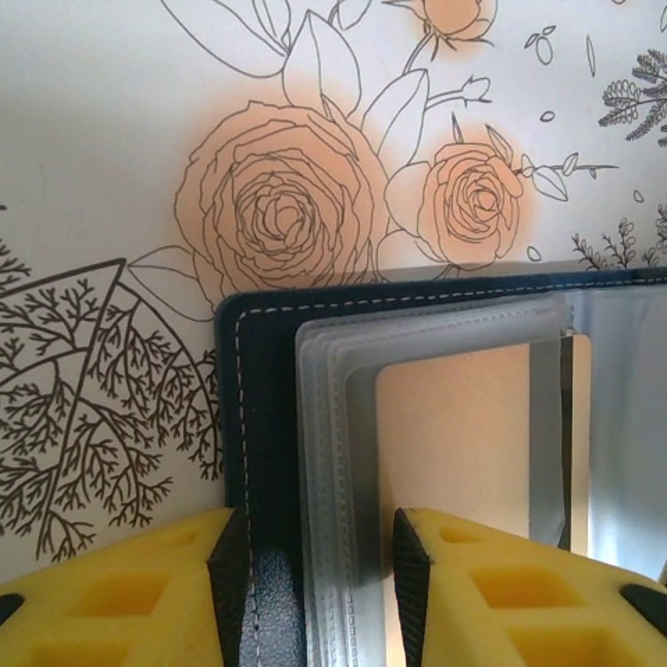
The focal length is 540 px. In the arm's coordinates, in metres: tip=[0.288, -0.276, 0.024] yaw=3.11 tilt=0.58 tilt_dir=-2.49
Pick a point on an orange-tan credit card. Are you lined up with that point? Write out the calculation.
Orange-tan credit card: at (457, 432)
Spot straight below the gripper: (319, 531)
Offset right in the image ≈ 0.029 m
Offset up in the image ≈ 0.014 m
Image right, in the arm's axes = (cos(yaw), sin(yaw)) = (cos(3.11), sin(3.11)) = (-1.000, 0.032)
Image up, in the arm's axes = (-sin(yaw), cos(yaw)) = (-0.032, -1.000)
Move = offset right * image right + offset up * image up = 0.029 * (-1.000, 0.032) + 0.014 * (-0.032, -1.000) = (-0.029, -0.013) m
New position = tip + move = (0.288, -0.276) + (-0.029, -0.013) = (0.259, -0.289) m
Length of the move = sqrt((-0.029)^2 + (-0.013)^2) = 0.032 m
Lined up (within 0.02 m)? 0.032 >= 0.02, so no
